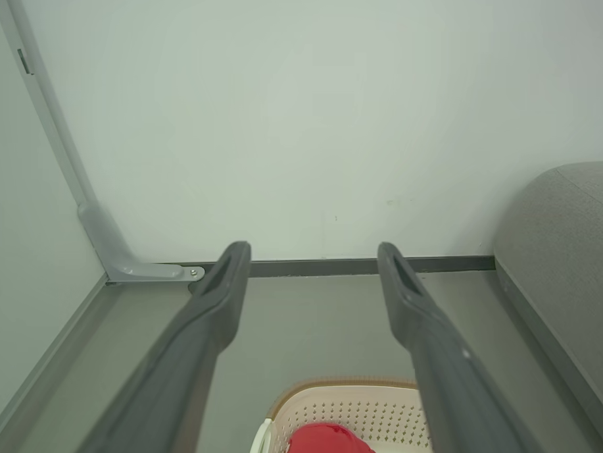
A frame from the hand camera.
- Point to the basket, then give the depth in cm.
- <349, 404>, 44.2 centimetres
